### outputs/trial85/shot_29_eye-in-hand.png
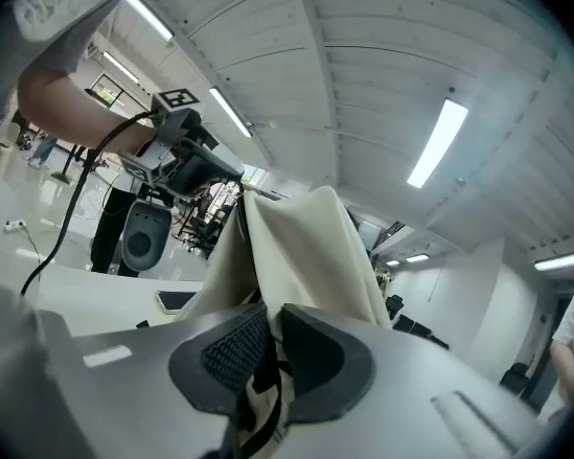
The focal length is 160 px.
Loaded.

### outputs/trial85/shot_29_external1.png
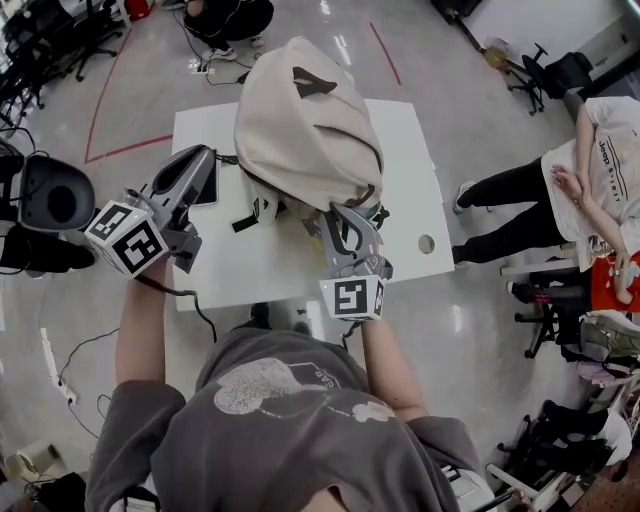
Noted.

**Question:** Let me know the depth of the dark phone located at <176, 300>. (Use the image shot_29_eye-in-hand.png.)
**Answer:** 34 centimetres

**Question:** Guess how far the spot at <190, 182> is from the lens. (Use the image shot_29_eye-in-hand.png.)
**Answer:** 22 centimetres

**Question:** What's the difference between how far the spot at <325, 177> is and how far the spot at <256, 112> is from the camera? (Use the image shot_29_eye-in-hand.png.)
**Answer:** 98 centimetres

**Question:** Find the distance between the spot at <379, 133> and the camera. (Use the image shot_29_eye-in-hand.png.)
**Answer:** 173 centimetres

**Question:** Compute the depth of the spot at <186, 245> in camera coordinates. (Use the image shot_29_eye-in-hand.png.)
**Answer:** 269 centimetres

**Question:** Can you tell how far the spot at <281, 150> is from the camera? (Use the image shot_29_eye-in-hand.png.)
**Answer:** 336 centimetres

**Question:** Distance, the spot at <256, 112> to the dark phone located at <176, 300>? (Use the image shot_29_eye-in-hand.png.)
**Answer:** 322 centimetres

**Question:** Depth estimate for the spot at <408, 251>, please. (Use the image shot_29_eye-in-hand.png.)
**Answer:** 395 centimetres

